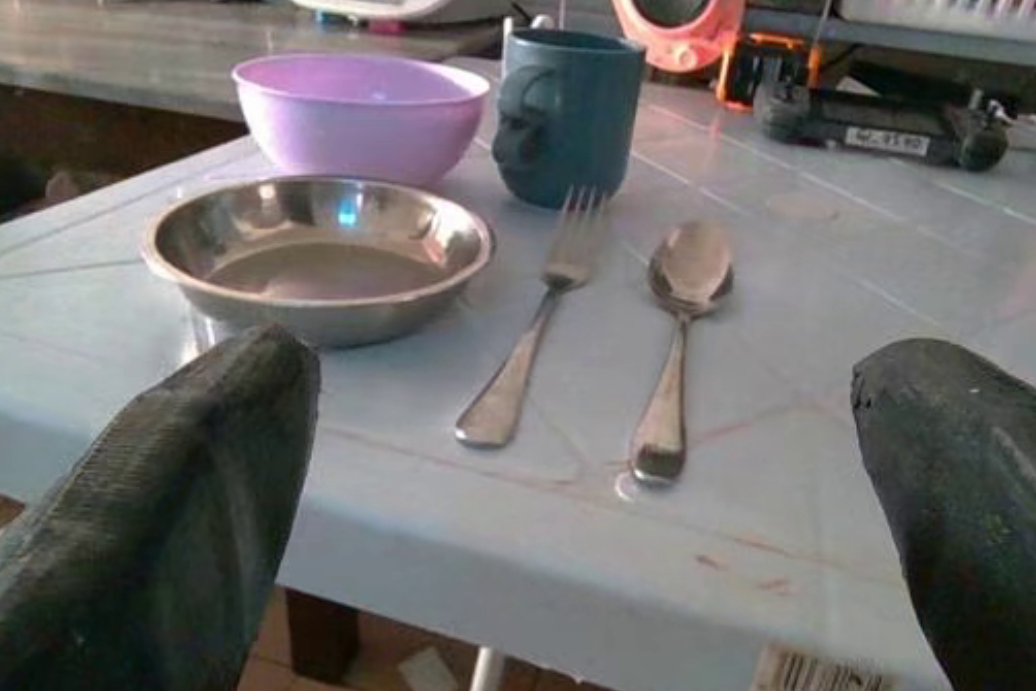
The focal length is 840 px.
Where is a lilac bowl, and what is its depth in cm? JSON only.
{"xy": [335, 106], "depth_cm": 41.5}
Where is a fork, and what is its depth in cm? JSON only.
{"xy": [490, 419], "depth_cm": 29.0}
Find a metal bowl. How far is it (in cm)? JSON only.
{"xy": [339, 260], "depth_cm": 38.1}
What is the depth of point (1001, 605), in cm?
7.2
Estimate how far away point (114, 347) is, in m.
0.311
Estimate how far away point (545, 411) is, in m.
0.300
